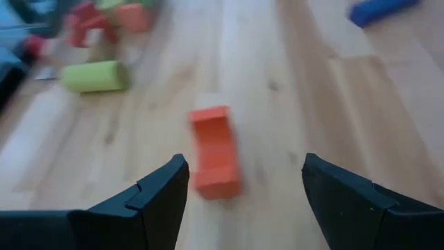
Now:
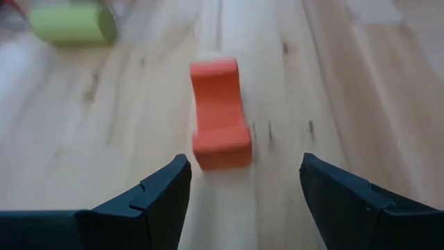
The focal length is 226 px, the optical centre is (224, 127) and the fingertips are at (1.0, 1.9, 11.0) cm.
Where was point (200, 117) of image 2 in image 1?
[200, 157]
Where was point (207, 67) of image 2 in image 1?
[202, 115]
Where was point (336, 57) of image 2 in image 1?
[316, 92]
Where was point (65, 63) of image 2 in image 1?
[89, 109]
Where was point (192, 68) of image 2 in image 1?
[190, 116]
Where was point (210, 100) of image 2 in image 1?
[207, 142]
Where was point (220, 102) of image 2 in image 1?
[216, 144]
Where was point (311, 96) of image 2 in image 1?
[294, 129]
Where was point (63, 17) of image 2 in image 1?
[87, 73]
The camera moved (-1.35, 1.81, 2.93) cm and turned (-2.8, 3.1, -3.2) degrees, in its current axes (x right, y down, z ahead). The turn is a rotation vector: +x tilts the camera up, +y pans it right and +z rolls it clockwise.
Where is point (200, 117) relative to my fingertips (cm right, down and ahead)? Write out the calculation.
Same point in image 1: (200, 157)
Lens distortion: small
Corrected for the turn = (200, 157) rotated by (2.8, -3.1, 3.2) degrees = (186, 144)
Shift in y = 144 - 117 = 27 px
Pixels from centre = 144 - 127 = 17 px
Depth = (focal length · move down - pixels from centre · move ahead) / shift = (226 · 1.81 - 17 · 2.93) / 27 = (409.06 - 49.81) / 27 = 359.25 / 27 = 13.3 cm
Right of the camera = (x - centre x) · depth / focal length = (200 - 224) · 13.3 / 226 = -1.4 cm
Down from the camera = (y - centre y) · depth / focal length = (117 - 127) · 13.3 / 226 = -0.6 cm
From the fingertips = (right, down, depth) - fingertips = (-1.4, -0.6, 13.3) - (1.0, 1.9, 11.0) = (-2.4, -2.5, 2.3) cm
Would closing now pinch that exact spot? no
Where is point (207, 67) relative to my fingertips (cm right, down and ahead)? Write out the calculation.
Same point in image 1: (202, 115)
Lens distortion: small
Corrected for the turn = (202, 115) rotated by (2.8, -3.1, 3.2) degrees = (190, 102)
Shift in y = 102 - 67 = 35 px
Pixels from centre = 102 - 127 = -25 px
Depth = (focal length · move down - pixels from centre · move ahead) / shift = (226 · 1.81 - (-25) · 2.93) / 35 = (409.06 - (-73.25)) / 35 = 482.31 / 35 = 13.8 cm
Right of the camera = (x - centre x) · depth / focal length = (207 - 224) · 13.8 / 226 = -1.0 cm
Down from the camera = (y - centre y) · depth / focal length = (67 - 127) · 13.8 / 226 = -3.7 cm
From the fingertips = (right, down, depth) - fingertips = (-1.0, -3.7, 13.8) - (1.0, 1.9, 11.0) = (-2.0, -5.6, 2.8) cm
Would closing now pinch that exact spot? no
